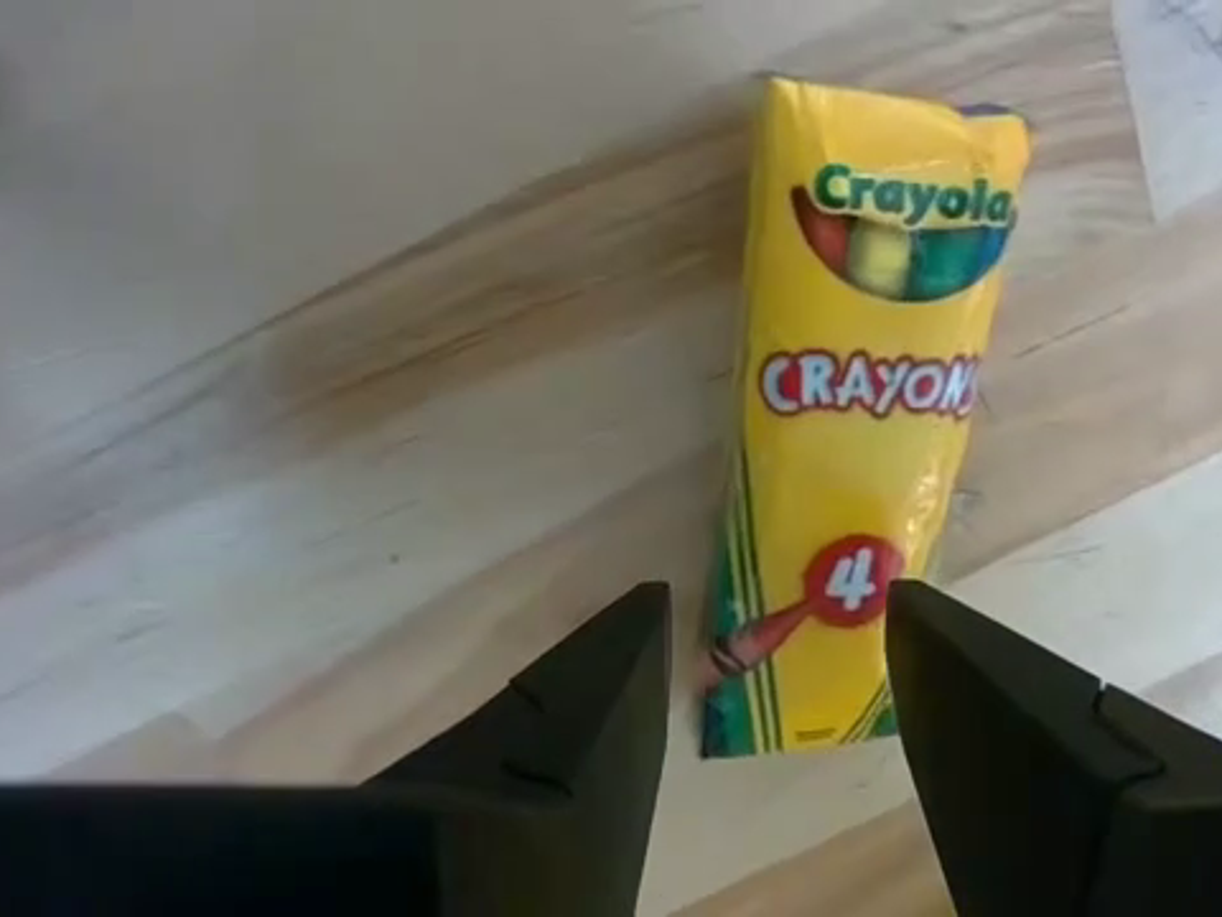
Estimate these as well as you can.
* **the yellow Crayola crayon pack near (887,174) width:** 3 cm
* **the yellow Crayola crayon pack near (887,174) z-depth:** 9 cm
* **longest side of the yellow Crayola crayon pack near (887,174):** 9 cm
